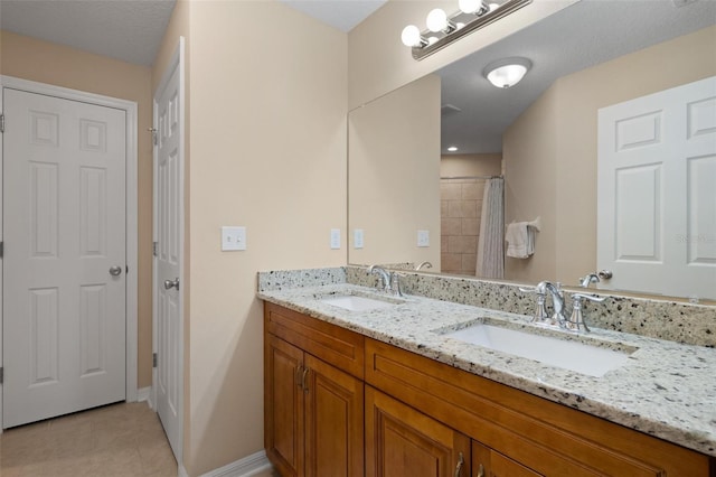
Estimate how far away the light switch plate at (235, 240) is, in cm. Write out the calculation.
Edge pixels: (233, 226), (233, 251)
True span: about 12.1 cm
Span in the image = 251 - 226 = 25 px
Focal length: about 360 px
Depth = focal length * true span / span in the image = 360 * 12.1 / 25 = 174.2 cm
